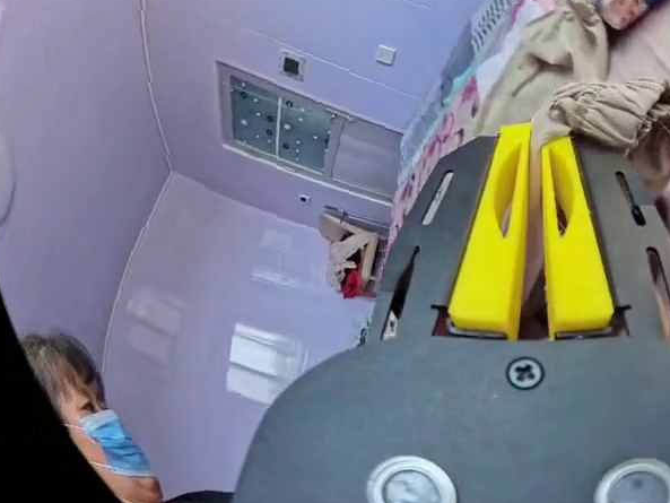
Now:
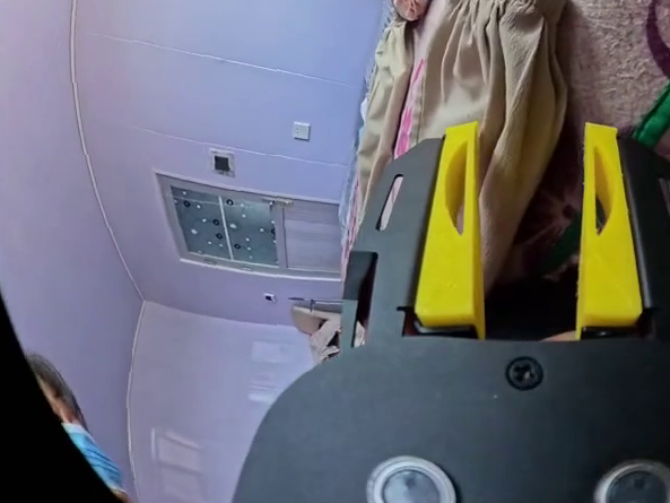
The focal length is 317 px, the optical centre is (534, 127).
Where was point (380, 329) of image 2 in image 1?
on the gripper
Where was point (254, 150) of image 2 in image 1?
[330, 61]
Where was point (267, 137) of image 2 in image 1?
[346, 52]
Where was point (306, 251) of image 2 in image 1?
[356, 167]
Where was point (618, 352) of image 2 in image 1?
on the gripper
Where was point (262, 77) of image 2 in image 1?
out of view
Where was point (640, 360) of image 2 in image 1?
on the gripper
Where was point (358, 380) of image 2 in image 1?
on the gripper
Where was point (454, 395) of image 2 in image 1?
on the gripper
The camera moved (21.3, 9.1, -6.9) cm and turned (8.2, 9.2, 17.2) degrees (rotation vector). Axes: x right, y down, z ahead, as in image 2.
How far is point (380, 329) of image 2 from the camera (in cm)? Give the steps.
In image 1: it moves with the camera, so can't triangulate
Depth: about 5.5 cm
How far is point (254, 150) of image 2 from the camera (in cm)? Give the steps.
In image 1: (330, 61)
Lens distortion: too large to triangulate
Depth: about 133.1 cm
